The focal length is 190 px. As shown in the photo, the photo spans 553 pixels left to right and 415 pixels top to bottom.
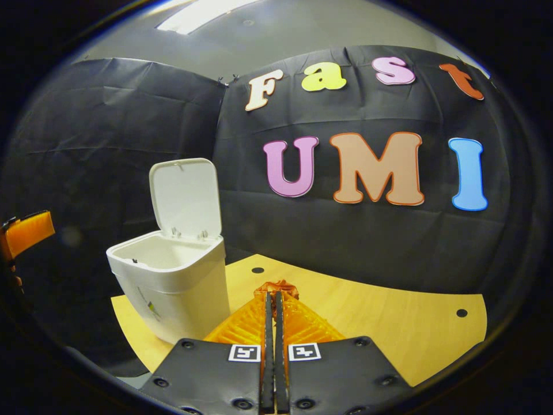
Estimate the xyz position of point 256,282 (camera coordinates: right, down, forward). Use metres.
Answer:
(-0.072, 0.304, 0.635)

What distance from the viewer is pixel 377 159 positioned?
0.63m

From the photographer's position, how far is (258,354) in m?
0.05

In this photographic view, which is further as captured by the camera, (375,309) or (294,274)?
(294,274)

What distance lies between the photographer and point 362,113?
2.125 ft

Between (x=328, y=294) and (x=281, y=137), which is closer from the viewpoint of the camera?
(x=328, y=294)

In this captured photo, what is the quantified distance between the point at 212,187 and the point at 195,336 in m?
0.32

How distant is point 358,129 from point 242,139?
66.9 cm

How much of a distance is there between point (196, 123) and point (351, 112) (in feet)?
3.27

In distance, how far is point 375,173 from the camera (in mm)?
640

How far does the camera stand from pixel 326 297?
52.2 cm

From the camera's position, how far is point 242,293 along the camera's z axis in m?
0.55

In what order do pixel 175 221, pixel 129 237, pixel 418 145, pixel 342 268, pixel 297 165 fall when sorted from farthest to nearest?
pixel 129 237
pixel 297 165
pixel 342 268
pixel 418 145
pixel 175 221

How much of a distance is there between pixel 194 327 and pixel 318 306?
372 millimetres

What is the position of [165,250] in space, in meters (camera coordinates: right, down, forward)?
(-0.258, 0.108, 0.378)

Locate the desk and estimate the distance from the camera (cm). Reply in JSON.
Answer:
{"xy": [394, 328], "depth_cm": 32.2}

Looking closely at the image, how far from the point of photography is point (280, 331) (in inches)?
3.06

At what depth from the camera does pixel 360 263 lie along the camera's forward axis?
0.67m
